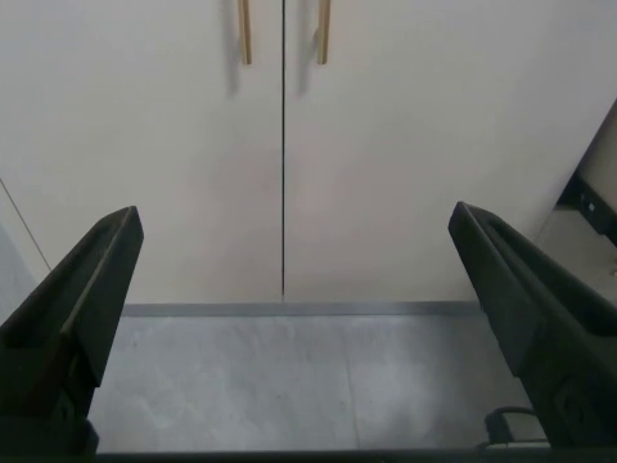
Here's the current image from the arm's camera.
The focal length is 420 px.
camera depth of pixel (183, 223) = 61.0 cm
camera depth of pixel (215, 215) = 60.6 cm
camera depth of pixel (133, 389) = 71.9 cm
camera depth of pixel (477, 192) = 61.5 cm
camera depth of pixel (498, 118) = 53.7 cm
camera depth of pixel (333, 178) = 57.7 cm
